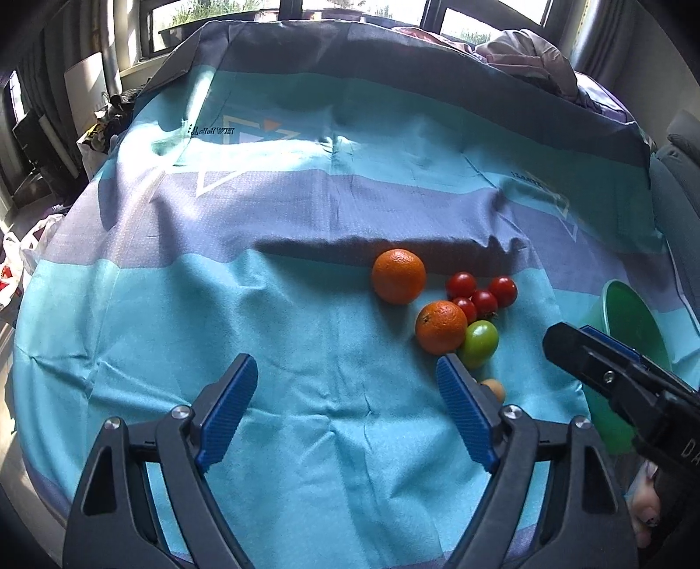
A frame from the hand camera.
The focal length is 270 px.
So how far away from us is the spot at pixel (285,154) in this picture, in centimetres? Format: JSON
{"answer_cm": 33.3}
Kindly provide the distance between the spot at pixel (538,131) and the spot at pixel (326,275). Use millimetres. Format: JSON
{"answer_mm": 597}
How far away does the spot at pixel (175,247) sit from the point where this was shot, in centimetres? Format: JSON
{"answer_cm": 21.1}
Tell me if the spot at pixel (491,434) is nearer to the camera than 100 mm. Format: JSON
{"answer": true}
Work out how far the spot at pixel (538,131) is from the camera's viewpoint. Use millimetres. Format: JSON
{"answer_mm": 423}
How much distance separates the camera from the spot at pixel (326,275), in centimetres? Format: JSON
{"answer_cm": 22.6}
